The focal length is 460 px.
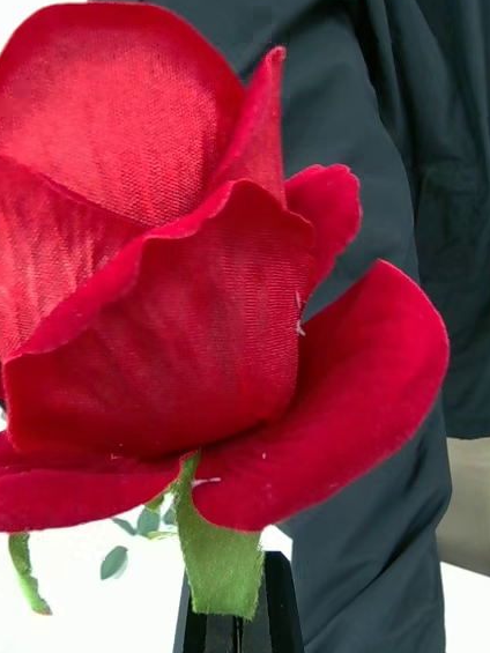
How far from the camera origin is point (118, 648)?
17.17 inches

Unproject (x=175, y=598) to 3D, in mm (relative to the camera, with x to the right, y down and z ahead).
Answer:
(-74, 289, 468)

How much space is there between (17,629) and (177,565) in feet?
0.586

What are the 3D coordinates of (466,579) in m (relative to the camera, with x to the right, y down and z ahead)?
(0.205, 0.235, 0.417)

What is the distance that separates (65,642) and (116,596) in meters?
0.063

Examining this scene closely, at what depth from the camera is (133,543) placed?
0.538 m

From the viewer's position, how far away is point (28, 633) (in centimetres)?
47.1

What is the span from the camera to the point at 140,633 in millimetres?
443

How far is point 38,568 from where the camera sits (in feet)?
1.769

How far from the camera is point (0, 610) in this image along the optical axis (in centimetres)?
48.5

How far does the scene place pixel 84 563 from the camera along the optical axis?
531 mm

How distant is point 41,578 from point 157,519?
15.4cm

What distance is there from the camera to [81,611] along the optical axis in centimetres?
47.8

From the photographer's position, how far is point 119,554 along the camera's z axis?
20.49 inches

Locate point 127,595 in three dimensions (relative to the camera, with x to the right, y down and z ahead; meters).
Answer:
(-0.129, 0.296, 0.481)
